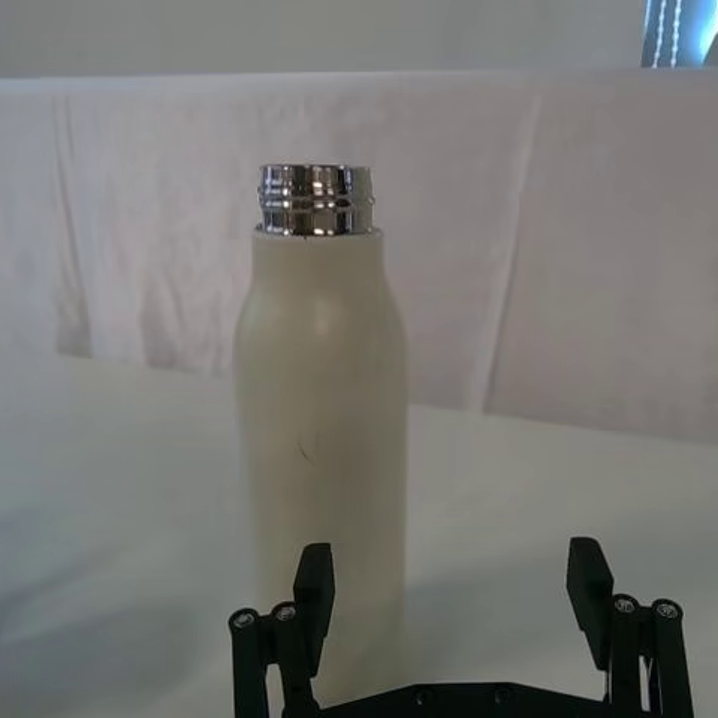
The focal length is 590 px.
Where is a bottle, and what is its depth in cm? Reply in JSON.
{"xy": [319, 343], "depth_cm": 19.9}
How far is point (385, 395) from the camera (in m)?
0.21
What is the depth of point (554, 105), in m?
0.51
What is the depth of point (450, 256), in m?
0.58
